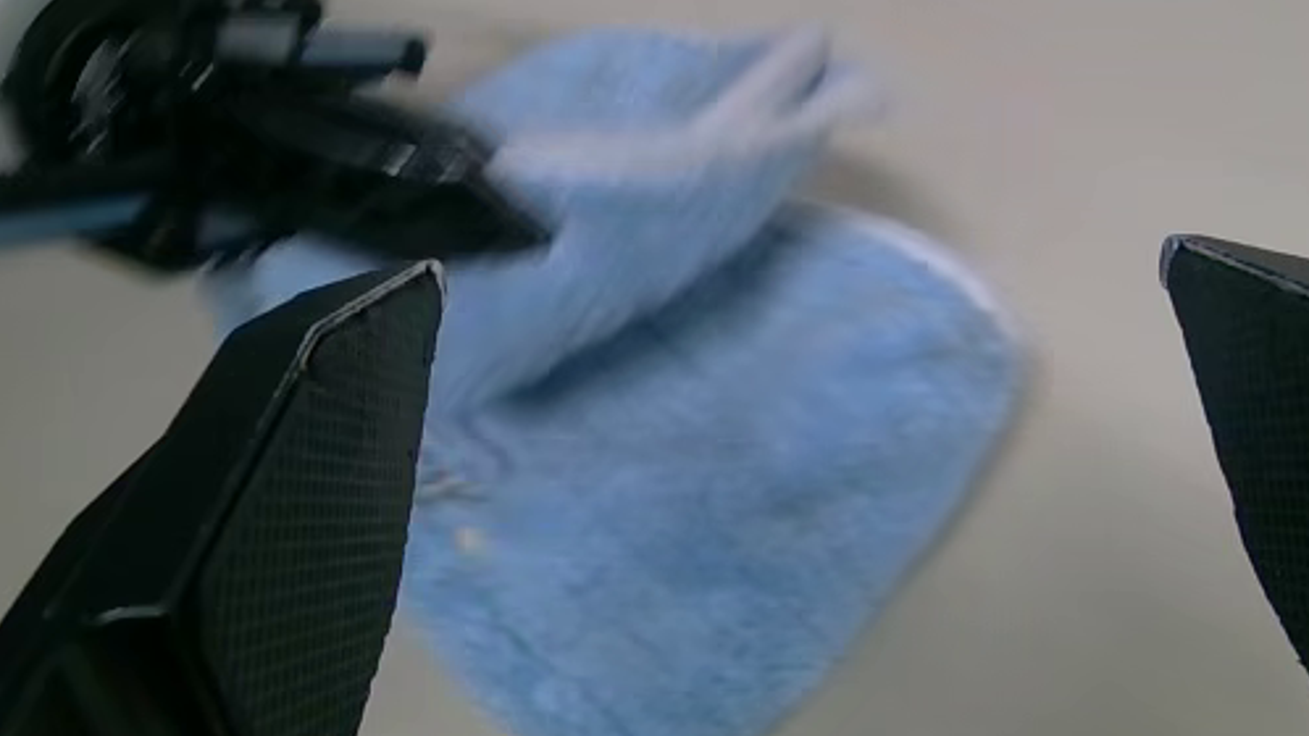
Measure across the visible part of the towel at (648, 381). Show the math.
True size ≈ 14.0 cm
Edge pixels: (413, 617), (822, 208)
Size in pixels = √((822 - 413)² + (617 - 208)²) = 578 px
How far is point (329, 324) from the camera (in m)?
0.077
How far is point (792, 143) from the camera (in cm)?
23.4
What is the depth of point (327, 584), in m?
0.072
